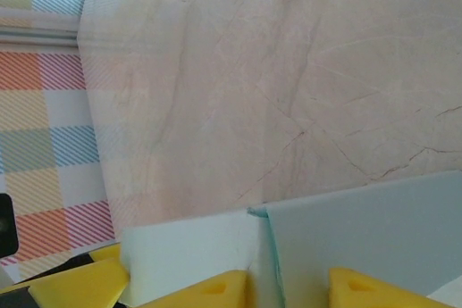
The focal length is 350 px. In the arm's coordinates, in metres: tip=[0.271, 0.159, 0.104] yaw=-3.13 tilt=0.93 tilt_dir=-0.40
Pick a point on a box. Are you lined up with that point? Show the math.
Box: pixel (376, 221)
Where the gripper would land if lowered vertically: (287, 287)
Offset right in the picture ≈ -0.001 m
Offset up in the picture ≈ 0.010 m
Picture right, in the arm's axes = (cos(yaw), sin(yaw)) = (cos(-3.13), sin(-3.13)) = (-1.000, -0.012)
Picture up, in the arm's axes = (-sin(yaw), cos(yaw)) = (0.012, -1.000)
Move = offset right × picture right + offset up × picture up = -0.001 × (-1.000, -0.012) + 0.010 × (0.012, -1.000) = (0.001, -0.010) m
Target = tip + move = (0.271, 0.159) + (0.001, -0.010) = (0.272, 0.149) m
Distance to move = √(0.001² + (-0.010)²) = 0.010 m
Lined up (within 0.02 m)? 0.010 < 0.02, so yes
